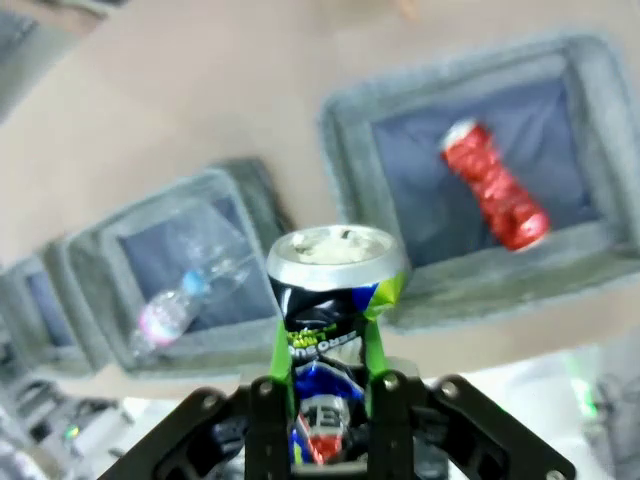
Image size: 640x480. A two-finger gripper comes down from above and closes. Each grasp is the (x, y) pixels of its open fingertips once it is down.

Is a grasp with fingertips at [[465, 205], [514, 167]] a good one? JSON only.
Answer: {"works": true}

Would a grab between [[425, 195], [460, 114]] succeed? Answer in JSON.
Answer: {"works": false, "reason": "off_balance"}

